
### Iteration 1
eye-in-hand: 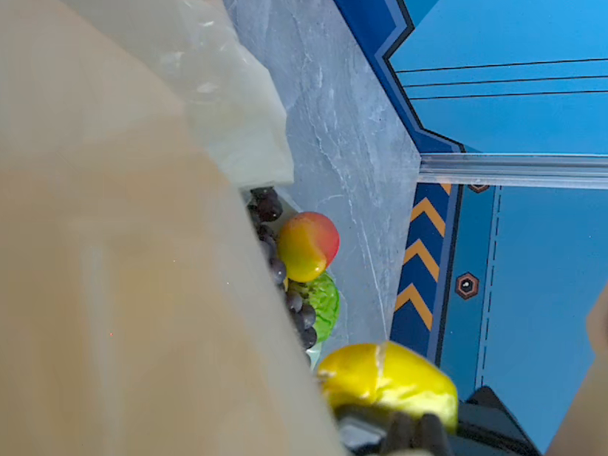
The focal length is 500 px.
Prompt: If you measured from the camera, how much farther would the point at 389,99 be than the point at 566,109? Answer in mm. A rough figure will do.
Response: Around 132 millimetres.

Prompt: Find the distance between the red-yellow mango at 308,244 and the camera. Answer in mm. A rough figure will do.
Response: Around 407 millimetres.

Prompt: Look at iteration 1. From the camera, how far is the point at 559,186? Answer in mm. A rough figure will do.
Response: Around 840 millimetres.

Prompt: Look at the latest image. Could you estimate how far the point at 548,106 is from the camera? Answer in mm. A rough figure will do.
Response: Around 716 millimetres.


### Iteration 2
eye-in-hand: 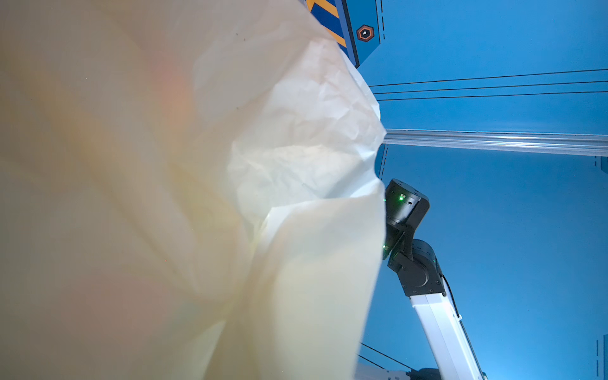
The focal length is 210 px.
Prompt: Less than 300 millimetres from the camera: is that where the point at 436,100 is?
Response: No.

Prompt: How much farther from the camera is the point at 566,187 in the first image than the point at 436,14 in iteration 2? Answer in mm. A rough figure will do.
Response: 369 millimetres.

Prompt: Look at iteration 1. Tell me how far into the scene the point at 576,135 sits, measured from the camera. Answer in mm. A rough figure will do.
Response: Around 758 millimetres.

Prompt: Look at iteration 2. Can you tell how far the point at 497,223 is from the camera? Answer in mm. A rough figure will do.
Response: Around 692 millimetres.

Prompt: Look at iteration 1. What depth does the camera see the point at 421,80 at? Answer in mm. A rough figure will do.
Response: Around 763 millimetres.

